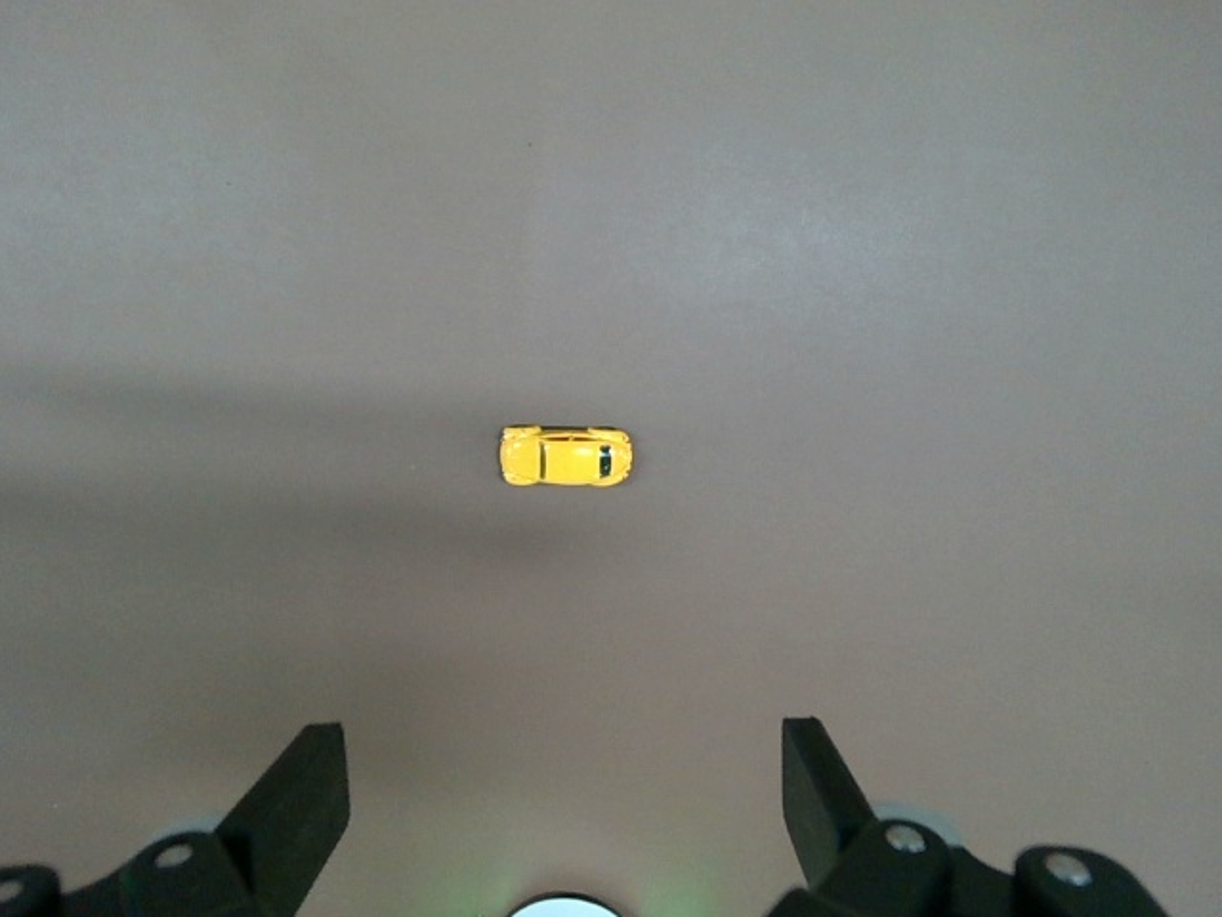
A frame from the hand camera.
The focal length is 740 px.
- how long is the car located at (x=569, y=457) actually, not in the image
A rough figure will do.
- About 103 mm.
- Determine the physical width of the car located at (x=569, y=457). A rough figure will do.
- About 45 mm.
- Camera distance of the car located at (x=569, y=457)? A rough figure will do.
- About 580 mm.
